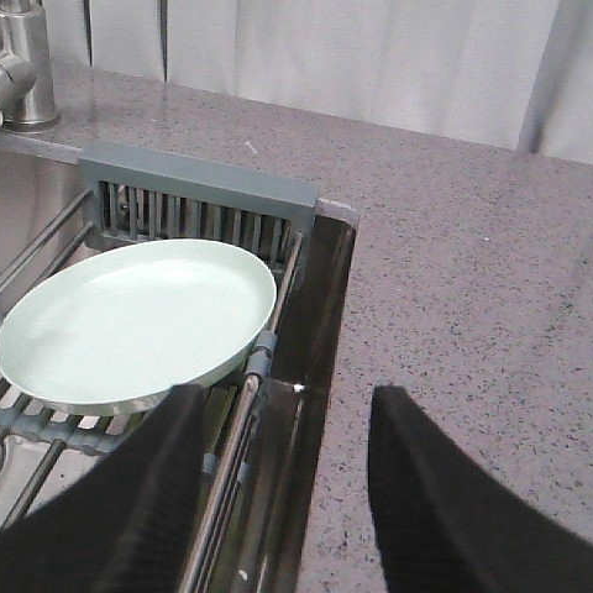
the faucet lateral side vs the fingertips: left
the faucet vert. offset from the gripper axis, wrist cam: 3.8 cm up
the plate horizontal side vs hand: left
